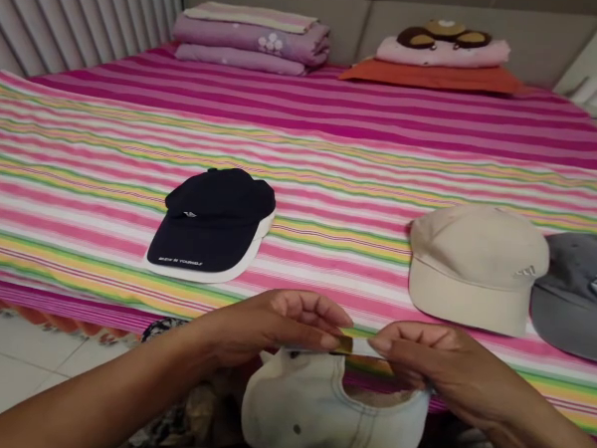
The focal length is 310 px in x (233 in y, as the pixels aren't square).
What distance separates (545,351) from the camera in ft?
1.346

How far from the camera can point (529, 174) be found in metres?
0.829

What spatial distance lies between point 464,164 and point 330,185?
1.271ft

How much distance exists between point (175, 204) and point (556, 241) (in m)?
0.576

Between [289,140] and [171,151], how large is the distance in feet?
1.019

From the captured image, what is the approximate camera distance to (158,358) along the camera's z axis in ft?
0.649

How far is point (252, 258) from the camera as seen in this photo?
471mm

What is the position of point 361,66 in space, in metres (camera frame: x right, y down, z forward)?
(0.255, -0.870, 1.467)

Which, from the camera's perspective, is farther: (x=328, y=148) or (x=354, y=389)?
(x=328, y=148)

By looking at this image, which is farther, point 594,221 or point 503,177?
point 503,177

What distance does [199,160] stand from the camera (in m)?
0.726

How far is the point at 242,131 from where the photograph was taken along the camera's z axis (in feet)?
2.941

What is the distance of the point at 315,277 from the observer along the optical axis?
460 mm

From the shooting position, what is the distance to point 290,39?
1.454 meters

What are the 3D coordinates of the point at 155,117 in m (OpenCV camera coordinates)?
(-0.416, -0.405, 0.913)

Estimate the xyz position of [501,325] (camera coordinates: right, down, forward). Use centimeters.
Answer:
(26.0, 17.4, 41.5)

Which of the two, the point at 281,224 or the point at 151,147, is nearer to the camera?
the point at 281,224

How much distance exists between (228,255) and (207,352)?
24.2cm

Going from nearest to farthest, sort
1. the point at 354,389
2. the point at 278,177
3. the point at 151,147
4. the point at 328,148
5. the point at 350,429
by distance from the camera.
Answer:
the point at 350,429, the point at 354,389, the point at 278,177, the point at 151,147, the point at 328,148

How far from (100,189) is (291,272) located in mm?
431

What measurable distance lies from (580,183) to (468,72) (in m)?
0.932

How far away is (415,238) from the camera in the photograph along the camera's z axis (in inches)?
20.85

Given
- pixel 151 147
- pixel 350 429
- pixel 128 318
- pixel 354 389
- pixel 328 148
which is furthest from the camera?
pixel 328 148
